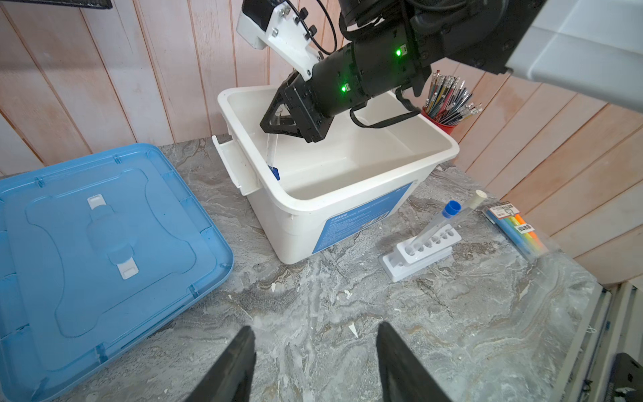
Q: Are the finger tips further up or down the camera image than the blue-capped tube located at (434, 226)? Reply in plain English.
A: The finger tips are further down in the camera image.
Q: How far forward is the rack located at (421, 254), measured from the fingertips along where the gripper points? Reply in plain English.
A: For the fingertips to be even with the rack located at (421, 254), the arm must advance 23.8 centimetres.
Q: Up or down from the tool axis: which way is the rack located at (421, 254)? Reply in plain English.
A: In the tool frame, the vertical direction toward the rack located at (421, 254) is down.
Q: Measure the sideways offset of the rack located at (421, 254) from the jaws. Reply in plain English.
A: Centering the tool tip on the rack located at (421, 254) calls for a sideways translation of 18.1 centimetres right.
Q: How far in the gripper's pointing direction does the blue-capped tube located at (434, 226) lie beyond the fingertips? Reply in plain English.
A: The blue-capped tube located at (434, 226) lies ahead of the gripper tips, along the gripper axis, by 20.1 centimetres.
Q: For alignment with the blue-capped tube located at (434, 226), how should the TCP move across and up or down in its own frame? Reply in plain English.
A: The in-plane displacement from the gripper axis to the blue-capped tube located at (434, 226) amounts to 16.8 centimetres right and 7.2 centimetres down.
